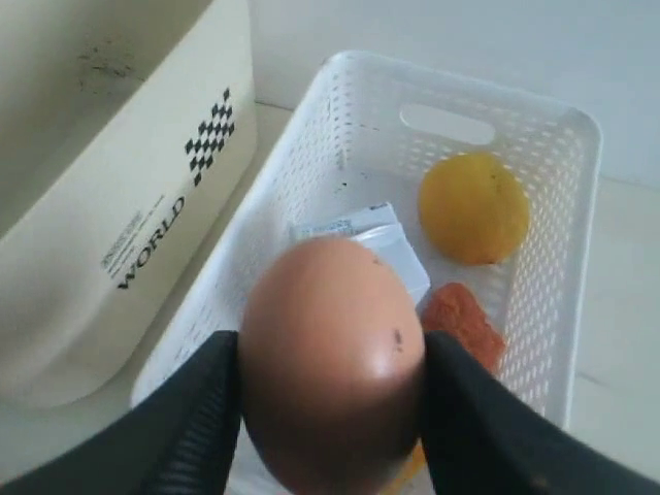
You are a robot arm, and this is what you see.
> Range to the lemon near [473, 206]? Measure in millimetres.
269 millimetres
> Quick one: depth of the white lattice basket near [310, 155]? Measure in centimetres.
29.1 centimetres
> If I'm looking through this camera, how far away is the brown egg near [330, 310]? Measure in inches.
3.8 inches
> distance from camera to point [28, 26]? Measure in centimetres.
32.8 centimetres
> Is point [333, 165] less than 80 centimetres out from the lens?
yes
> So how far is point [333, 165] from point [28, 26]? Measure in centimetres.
21.4 centimetres
